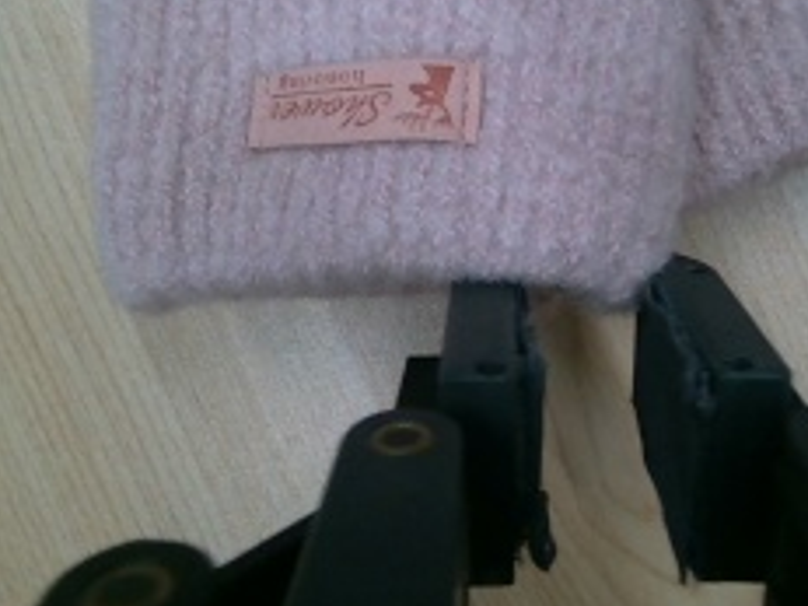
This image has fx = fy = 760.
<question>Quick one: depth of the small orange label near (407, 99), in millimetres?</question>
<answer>102 millimetres</answer>
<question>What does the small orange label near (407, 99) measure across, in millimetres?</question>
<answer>10 millimetres</answer>
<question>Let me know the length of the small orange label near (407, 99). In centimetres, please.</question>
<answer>3.1 centimetres</answer>
